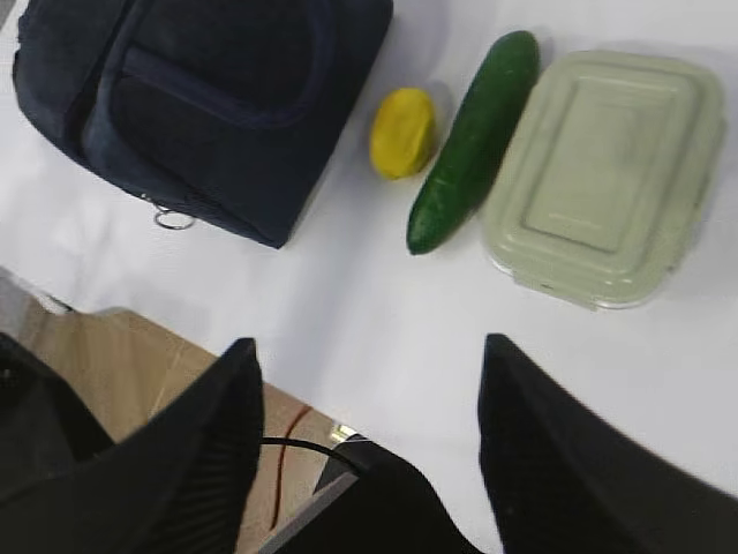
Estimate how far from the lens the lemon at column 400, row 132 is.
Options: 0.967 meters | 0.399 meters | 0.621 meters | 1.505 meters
0.399 meters

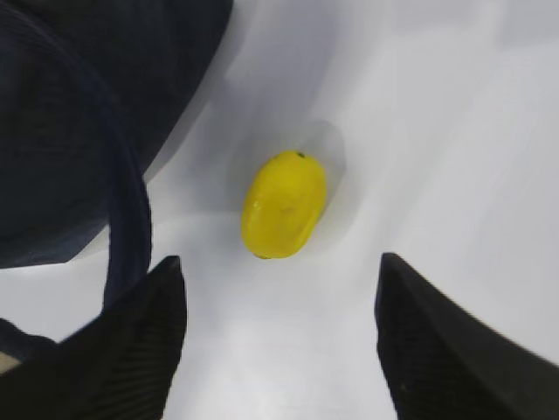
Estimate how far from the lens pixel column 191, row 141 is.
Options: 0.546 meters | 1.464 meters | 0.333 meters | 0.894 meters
0.333 meters

